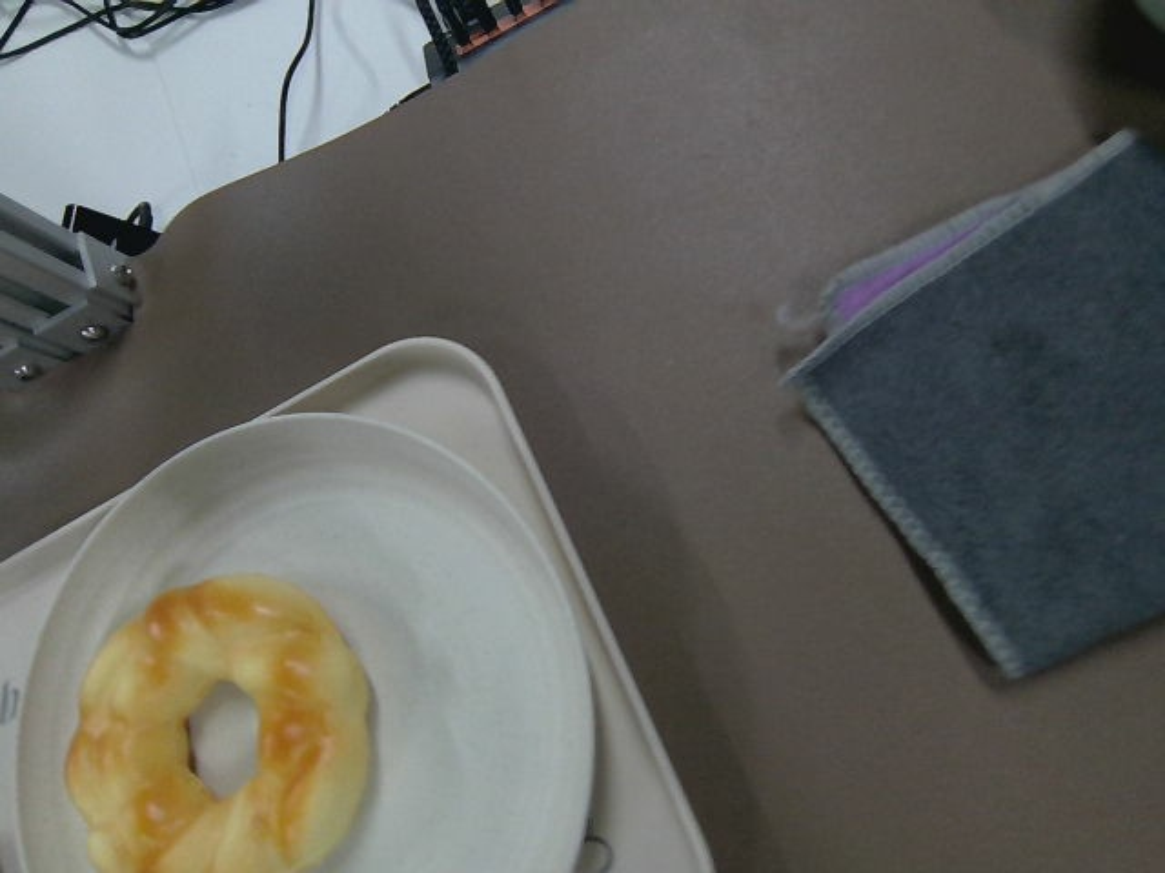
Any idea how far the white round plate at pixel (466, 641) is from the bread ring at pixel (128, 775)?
11.8 cm
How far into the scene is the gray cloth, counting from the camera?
24.9 cm
